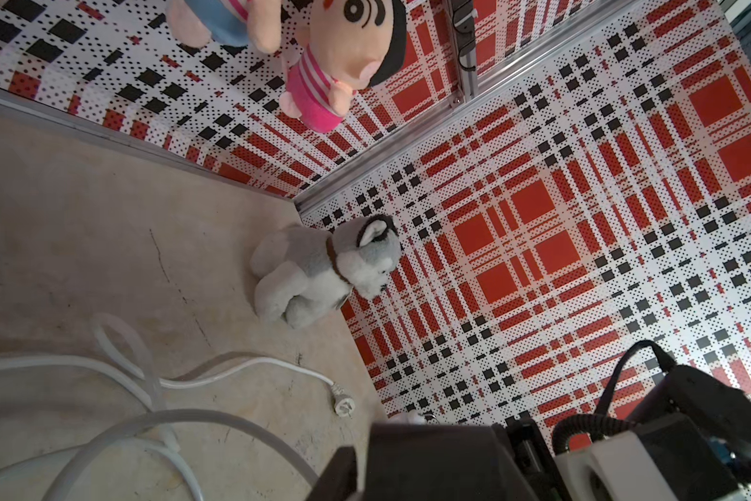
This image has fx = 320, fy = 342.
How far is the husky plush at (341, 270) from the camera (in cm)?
48.5
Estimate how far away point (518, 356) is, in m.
0.722
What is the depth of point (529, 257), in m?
0.711
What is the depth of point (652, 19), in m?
0.646
